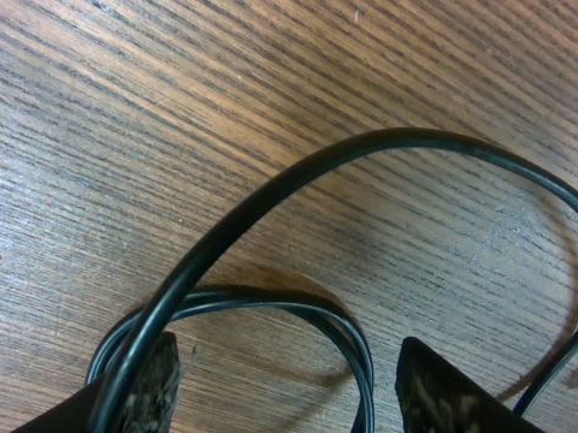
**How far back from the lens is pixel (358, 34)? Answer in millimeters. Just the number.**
84

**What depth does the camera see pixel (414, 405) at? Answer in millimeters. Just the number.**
83

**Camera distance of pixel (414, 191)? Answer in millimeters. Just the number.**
99

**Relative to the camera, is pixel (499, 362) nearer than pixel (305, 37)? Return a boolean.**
False

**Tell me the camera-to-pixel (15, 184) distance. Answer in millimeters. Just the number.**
91

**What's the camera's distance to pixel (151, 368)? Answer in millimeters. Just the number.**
76

